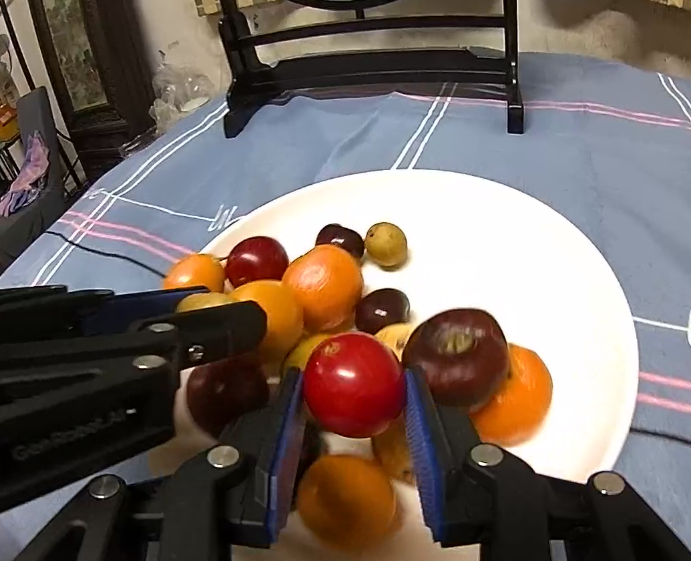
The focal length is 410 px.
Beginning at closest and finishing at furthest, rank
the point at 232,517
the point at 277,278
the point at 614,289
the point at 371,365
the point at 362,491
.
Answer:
the point at 232,517 < the point at 371,365 < the point at 362,491 < the point at 614,289 < the point at 277,278

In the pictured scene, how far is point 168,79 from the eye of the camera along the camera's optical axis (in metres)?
1.34

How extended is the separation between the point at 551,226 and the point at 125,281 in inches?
12.25

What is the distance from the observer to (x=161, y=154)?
0.46 metres

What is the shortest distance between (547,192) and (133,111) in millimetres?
1520

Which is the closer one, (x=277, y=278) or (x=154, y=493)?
(x=154, y=493)

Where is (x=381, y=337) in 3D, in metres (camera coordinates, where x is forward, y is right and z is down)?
(0.180, 0.016, 0.025)

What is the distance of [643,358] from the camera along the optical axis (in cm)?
17.6

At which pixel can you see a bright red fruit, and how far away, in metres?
[352, 385], 0.105 metres

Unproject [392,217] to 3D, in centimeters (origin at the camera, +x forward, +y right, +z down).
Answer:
(27.3, 3.1, -4.2)

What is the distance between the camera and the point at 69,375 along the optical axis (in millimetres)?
69

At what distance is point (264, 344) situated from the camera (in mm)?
171

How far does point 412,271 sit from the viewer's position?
24.8 centimetres

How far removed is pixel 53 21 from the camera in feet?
3.64

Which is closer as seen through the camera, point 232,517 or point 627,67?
point 232,517

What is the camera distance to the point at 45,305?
0.392ft

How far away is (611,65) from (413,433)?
60.2 centimetres

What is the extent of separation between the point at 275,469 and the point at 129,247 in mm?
317
